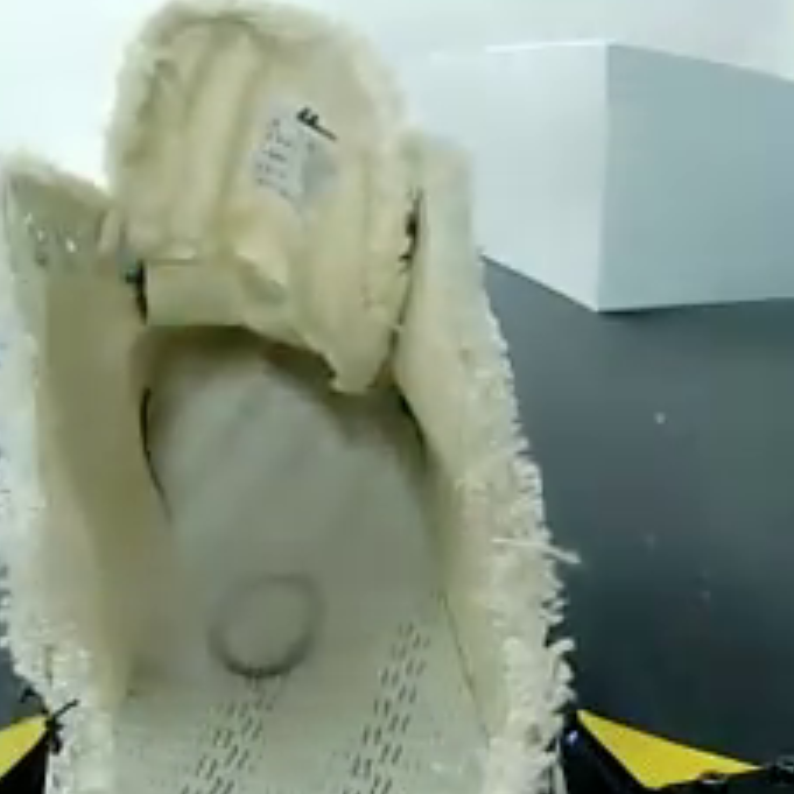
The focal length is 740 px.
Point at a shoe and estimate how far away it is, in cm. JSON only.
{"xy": [274, 547], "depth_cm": 14.4}
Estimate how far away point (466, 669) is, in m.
0.118
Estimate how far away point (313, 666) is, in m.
0.126
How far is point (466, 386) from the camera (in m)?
0.106
